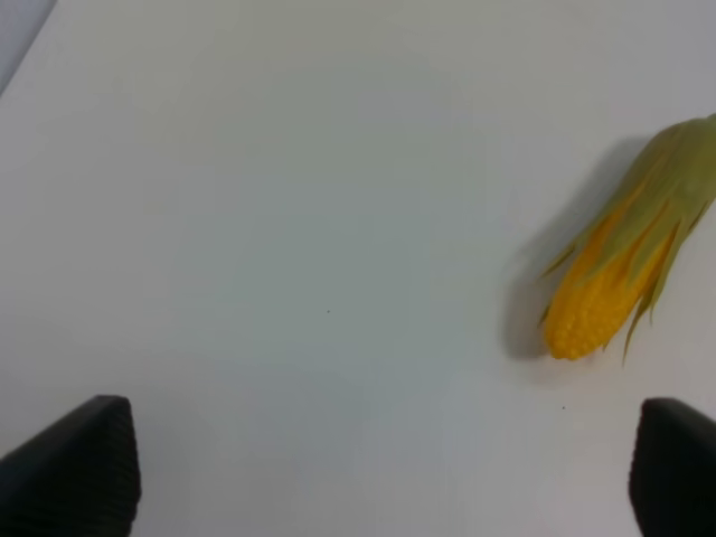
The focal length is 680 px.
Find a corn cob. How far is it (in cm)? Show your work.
Pixel: (621, 263)
Edges: (600, 213), (674, 261)
Apparent span = sqrt((674 - 600)^2 + (261 - 213)^2) = 88 px
True span: about 4.3 cm
Distance = focal length * true span / apparent span = 680 * 4.3 / 88 = 33.2 cm
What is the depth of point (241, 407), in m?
0.357
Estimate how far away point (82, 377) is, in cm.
36.3
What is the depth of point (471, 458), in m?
0.346
